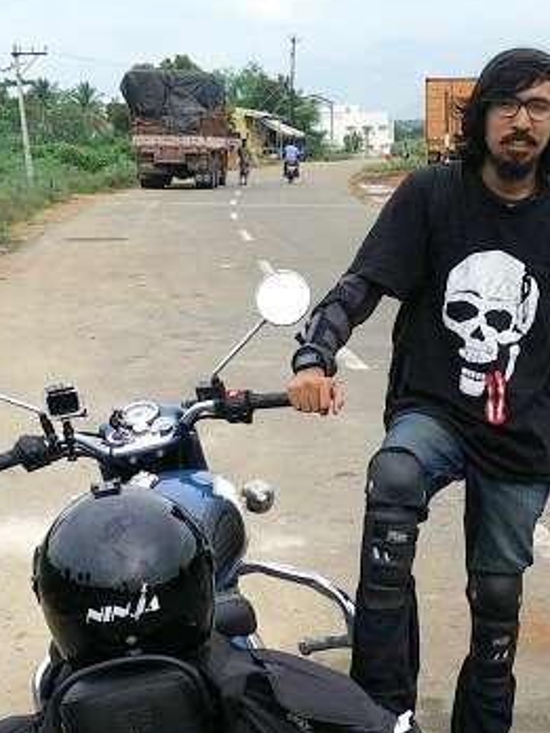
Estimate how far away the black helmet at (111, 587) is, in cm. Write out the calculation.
Endpoints: (31, 576), (213, 576)
True size ≈ 28.2 cm
Size in the image = 213 - 31 = 182 px
Focal length ≈ 1330 px
Depth = focal length × true size / size in the image = 1330 × 28.2 / 182 = 206.1 cm
